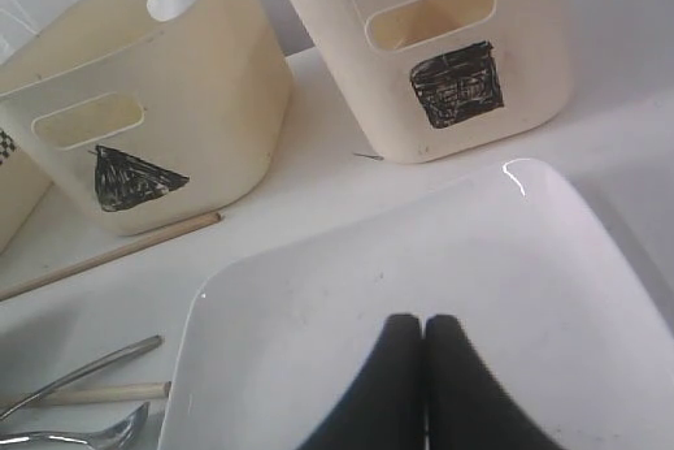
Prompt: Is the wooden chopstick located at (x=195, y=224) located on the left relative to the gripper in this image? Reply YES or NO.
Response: YES

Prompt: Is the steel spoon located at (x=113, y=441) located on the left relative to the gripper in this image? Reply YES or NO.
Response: YES

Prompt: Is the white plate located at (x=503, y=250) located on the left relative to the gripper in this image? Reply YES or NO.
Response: NO

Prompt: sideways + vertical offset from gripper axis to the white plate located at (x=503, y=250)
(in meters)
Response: To center the white plate located at (x=503, y=250) on the tool axis, the gripper moves 0.053 meters to the right and 0.089 meters down.

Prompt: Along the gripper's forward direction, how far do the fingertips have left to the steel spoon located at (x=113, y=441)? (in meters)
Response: The steel spoon located at (x=113, y=441) is 0.188 meters ahead.

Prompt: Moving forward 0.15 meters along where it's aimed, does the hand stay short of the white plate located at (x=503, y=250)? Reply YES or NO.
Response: YES

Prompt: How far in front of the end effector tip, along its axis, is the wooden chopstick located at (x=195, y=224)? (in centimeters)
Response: 37.3 centimeters.

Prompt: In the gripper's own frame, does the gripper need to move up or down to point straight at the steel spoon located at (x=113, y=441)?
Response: For pointing at the steel spoon located at (x=113, y=441), the required vertical shift in the end effector's frame is down.

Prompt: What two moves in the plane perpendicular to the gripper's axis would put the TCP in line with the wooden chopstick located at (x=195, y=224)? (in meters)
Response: The sideways and vertical offset from the gripper's axis to the wooden chopstick located at (x=195, y=224) is 0.172 meters to the left and 0.132 meters down.

